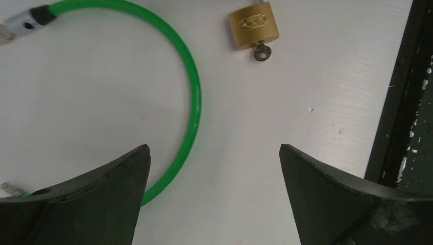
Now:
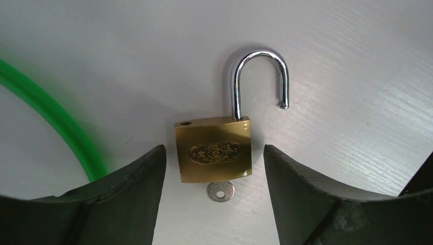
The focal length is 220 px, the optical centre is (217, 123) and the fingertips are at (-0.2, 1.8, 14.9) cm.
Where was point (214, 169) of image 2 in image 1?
[254, 30]
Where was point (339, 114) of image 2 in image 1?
out of view
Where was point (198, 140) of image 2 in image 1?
[242, 17]
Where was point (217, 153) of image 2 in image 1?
[254, 22]
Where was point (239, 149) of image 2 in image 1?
[267, 18]
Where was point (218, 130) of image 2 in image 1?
[252, 8]
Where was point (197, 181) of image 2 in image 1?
[246, 45]
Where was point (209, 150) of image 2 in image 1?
[249, 21]
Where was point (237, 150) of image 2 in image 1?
[266, 18]
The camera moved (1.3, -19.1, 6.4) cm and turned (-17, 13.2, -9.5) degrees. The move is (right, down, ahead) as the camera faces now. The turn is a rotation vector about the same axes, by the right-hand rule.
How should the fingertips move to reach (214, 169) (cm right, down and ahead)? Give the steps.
Match in image 1: (254, 30)
Lens distortion: small
Corrected for the turn = (254, 30) rotated by (17, -13.2, 9.5) degrees = (228, -52)
Parallax in y = -52 - 169 = -221 px
Pixels from centre = -52 - 123 = -175 px
Depth = (focal length * move down - pixels from centre * move ahead) / parallax = (220 * (-19.1) - (-175) * 6.4) / (-221) = (-4202 - (-1120)) / (-221) = -3082 / (-221) = 13.9 cm
Right of the camera = (x - centre x) * depth / focal length = (214 - 217) * 13.9 / 220 = -0.2 cm
Down from the camera = (y - centre y) * depth / focal length = (169 - 123) * 13.9 / 220 = 2.9 cm
Offset = (right, down, depth) - fingertips = (-0.2, 2.9, 13.9) - (-0.2, 1.8, 14.9) = (0.0, 1.1, -1.0) cm
Would the fingertips close on that exact spot? yes
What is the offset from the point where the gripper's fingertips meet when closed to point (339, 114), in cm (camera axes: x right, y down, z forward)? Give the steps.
Match in image 1: out of view, so can't triangulate
Depth ≈ 15.2 cm
Right of the camera = (x - centre x) * depth / focal length = (339 - 217) * 15.2 / 220 = 8.4 cm
Down from the camera = (y - centre y) * depth / focal length = (114 - 123) * 15.2 / 220 = -0.6 cm
Offset = (right, down, depth) - fingertips = (8.4, -0.6, 15.2) - (-0.2, 1.8, 14.9) = (8.6, -2.4, 0.3) cm
Would the fingertips close on that exact spot? no
